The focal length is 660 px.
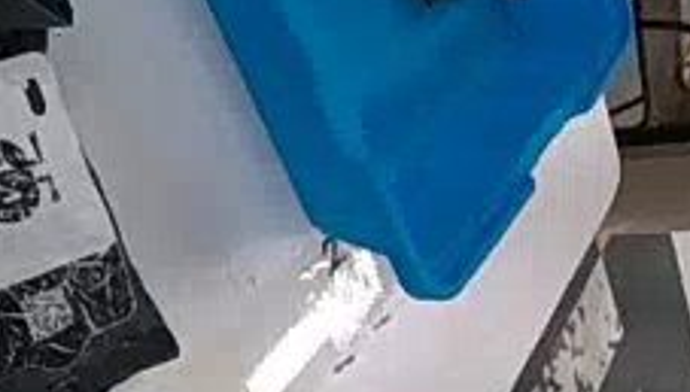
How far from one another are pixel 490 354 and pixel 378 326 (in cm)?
13.0

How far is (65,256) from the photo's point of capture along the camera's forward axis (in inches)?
8.13

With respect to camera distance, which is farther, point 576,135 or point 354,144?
point 576,135

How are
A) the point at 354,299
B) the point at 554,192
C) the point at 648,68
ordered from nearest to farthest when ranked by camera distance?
the point at 354,299 → the point at 554,192 → the point at 648,68

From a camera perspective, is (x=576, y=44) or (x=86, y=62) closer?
(x=86, y=62)

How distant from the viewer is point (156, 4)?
0.895 ft

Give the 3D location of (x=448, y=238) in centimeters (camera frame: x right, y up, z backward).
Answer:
(4.8, -2.0, -31.4)

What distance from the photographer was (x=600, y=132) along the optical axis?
0.64 meters

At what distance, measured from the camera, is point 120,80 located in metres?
0.26

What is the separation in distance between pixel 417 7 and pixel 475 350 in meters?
0.23

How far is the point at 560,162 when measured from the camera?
0.56 meters

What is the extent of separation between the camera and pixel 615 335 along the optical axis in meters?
2.76

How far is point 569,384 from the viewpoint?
7.853 ft

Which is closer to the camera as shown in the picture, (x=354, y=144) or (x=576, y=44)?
(x=354, y=144)

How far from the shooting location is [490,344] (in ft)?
1.52

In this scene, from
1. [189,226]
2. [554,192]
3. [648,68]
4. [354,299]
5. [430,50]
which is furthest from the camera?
[648,68]

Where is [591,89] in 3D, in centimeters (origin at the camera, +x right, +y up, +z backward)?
(15.7, 6.8, -43.1)

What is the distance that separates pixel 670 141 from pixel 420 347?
3.359 feet

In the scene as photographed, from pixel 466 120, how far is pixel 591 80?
0.09m

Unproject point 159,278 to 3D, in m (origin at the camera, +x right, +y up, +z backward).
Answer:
(-0.076, -0.034, -0.265)

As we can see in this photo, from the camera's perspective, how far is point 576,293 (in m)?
2.48

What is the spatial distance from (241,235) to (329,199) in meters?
0.04

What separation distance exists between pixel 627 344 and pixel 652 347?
13.35 inches
